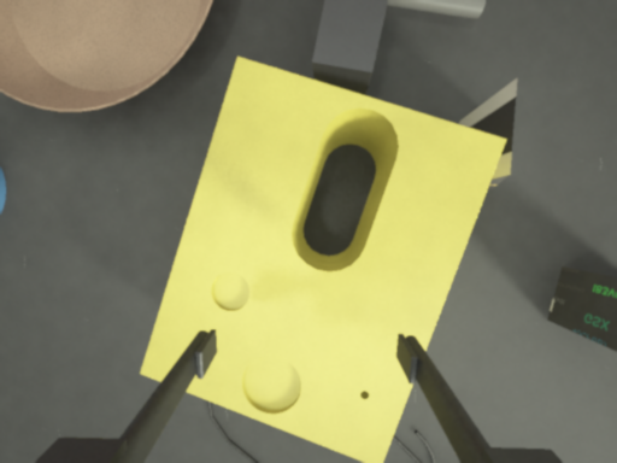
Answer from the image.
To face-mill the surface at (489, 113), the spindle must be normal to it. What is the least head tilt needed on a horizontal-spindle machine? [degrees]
0

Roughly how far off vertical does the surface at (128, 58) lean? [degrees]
90

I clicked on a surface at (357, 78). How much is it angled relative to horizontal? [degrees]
90

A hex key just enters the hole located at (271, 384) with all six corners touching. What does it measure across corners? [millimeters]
35

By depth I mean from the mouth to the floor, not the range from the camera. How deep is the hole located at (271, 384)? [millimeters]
4

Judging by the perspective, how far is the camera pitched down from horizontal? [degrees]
85

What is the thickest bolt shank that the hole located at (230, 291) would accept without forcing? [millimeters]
23

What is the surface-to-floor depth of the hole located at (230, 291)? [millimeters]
3

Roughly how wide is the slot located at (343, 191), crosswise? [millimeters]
43

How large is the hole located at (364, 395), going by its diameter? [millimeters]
5

